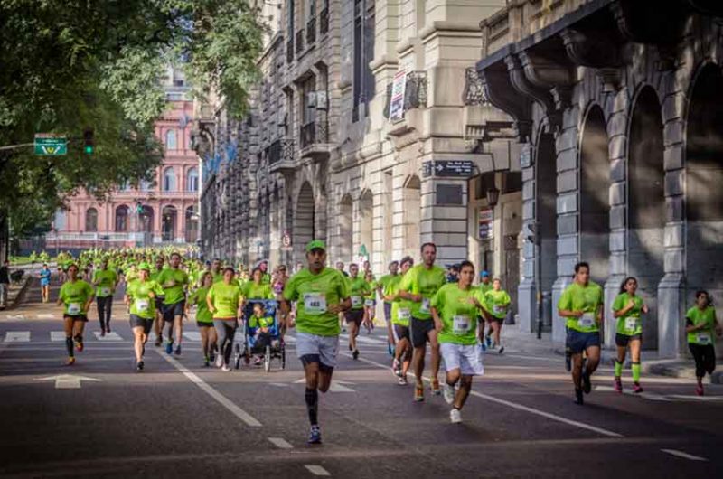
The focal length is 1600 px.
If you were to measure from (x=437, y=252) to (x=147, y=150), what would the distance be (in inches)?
1216

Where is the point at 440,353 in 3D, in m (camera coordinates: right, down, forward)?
(0.98, 1.42, 19.86)

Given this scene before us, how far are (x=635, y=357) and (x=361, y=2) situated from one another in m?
32.3

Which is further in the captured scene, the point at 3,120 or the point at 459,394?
the point at 3,120

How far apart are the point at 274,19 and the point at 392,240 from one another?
1111 inches

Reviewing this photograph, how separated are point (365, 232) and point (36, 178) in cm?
1275

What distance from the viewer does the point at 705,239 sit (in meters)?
28.3

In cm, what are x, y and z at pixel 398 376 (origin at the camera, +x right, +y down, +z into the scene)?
(55, 206, 2408)

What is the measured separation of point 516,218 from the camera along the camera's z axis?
144 feet

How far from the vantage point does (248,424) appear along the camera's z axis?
55.3ft

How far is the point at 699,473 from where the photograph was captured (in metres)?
13.2

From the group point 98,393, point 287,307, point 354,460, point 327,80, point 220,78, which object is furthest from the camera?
point 327,80

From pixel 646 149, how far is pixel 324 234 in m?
31.2

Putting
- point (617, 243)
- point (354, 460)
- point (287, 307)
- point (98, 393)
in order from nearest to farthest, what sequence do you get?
point (354, 460) → point (287, 307) → point (98, 393) → point (617, 243)

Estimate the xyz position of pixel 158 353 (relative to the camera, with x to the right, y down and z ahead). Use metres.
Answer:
(-3.96, 2.23, 31.25)

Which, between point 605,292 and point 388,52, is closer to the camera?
point 605,292

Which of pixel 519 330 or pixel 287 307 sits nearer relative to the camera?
pixel 287 307

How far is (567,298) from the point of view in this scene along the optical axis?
2034 cm

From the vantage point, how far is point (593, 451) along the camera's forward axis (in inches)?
575

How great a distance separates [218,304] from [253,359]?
2520mm

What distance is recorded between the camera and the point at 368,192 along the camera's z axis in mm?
53125

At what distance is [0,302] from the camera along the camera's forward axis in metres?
62.8

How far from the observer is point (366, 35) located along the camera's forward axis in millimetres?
52906
